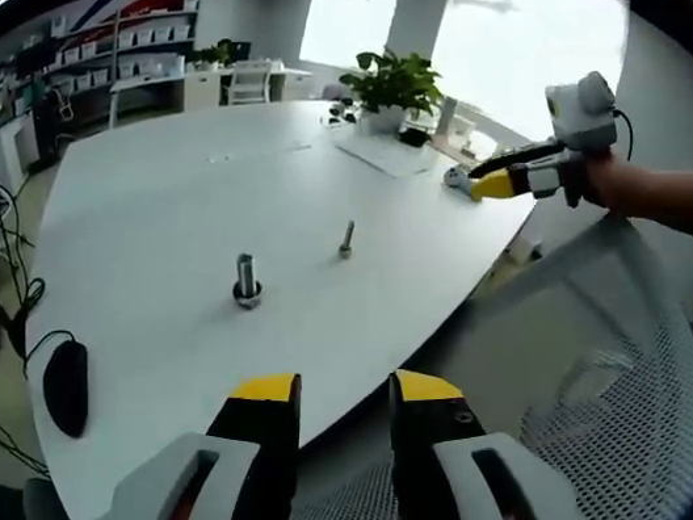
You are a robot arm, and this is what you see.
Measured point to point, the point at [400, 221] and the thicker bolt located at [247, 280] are 34.3 centimetres apart.
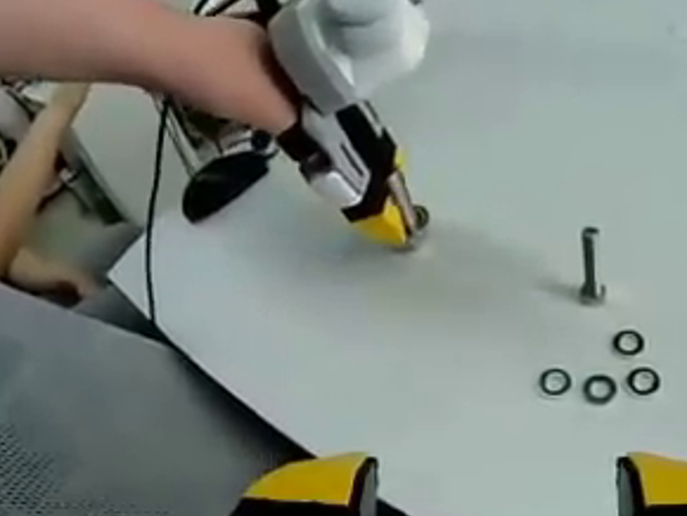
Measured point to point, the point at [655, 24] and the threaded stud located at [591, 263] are 45.5 centimetres apart.
